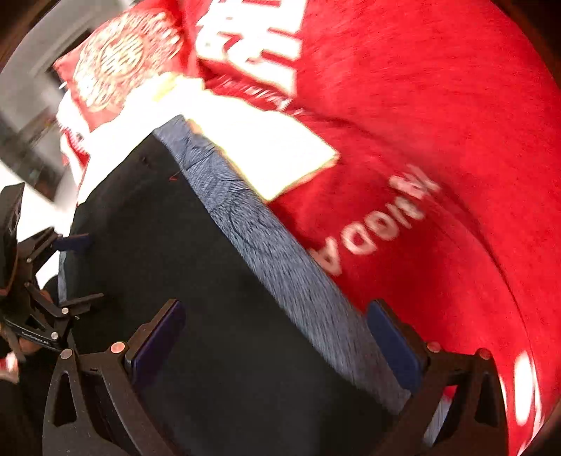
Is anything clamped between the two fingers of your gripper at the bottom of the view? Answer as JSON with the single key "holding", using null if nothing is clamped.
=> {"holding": null}
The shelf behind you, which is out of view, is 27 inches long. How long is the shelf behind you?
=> 27 inches
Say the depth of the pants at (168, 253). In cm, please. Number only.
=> 19.0
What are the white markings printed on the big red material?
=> Letters
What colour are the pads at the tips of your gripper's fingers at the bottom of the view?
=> Dark blue
